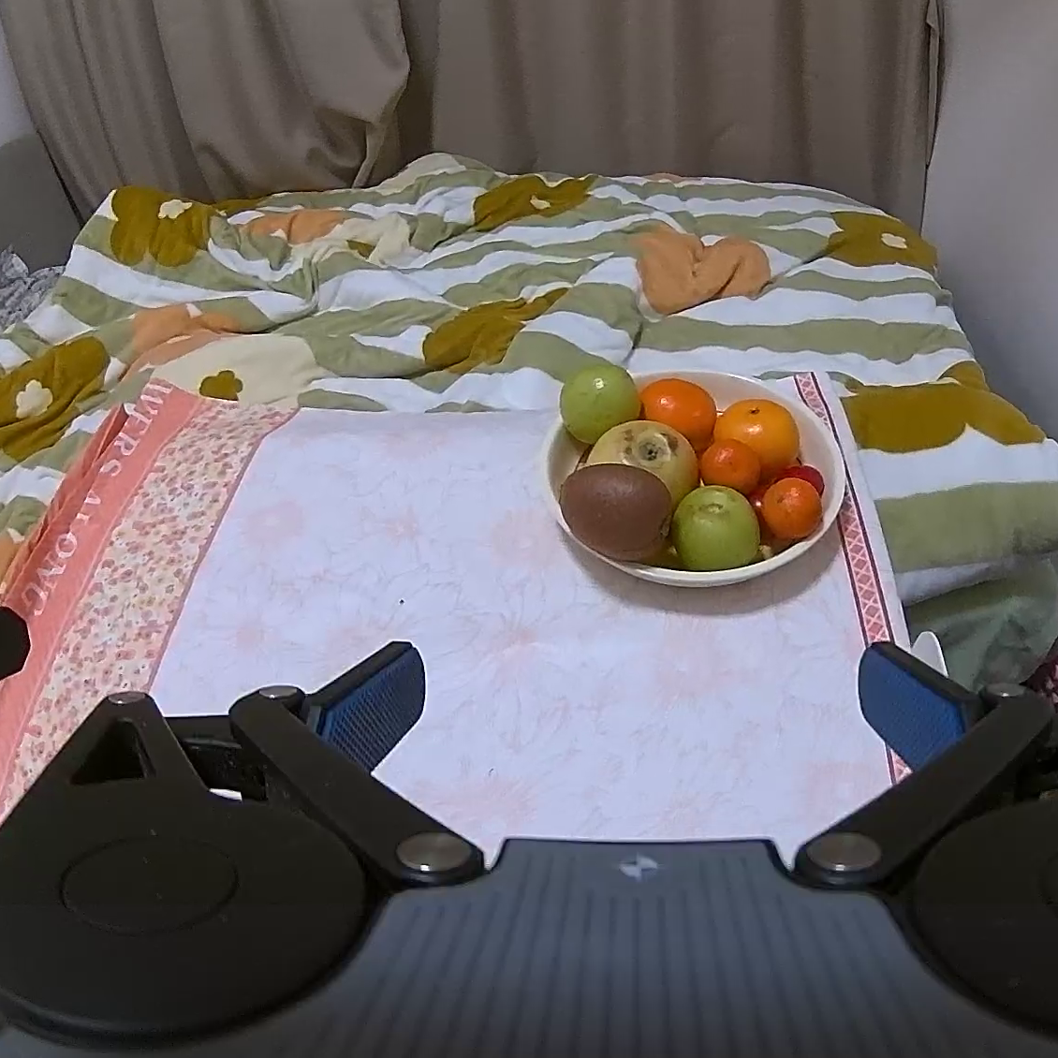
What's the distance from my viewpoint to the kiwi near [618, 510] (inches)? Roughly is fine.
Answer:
15 inches.
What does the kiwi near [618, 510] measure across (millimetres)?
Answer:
63 millimetres.
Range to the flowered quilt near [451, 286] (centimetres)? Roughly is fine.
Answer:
105 centimetres.
